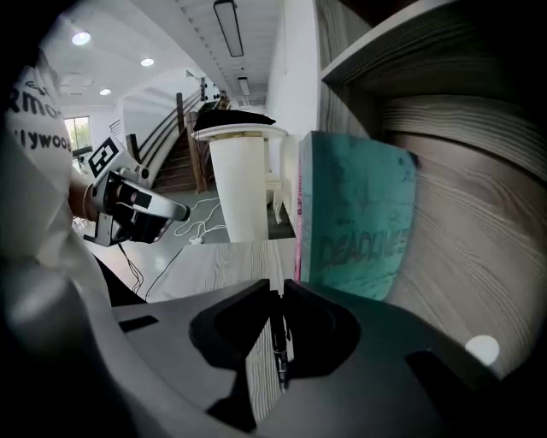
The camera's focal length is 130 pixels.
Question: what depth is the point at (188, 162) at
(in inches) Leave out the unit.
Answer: 91

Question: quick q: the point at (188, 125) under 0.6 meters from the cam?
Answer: No

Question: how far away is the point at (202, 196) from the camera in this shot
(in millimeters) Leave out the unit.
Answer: 1813

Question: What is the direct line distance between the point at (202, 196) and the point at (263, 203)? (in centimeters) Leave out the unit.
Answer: 151

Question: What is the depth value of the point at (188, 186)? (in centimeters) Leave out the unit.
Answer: 208

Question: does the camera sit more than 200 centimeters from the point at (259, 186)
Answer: No

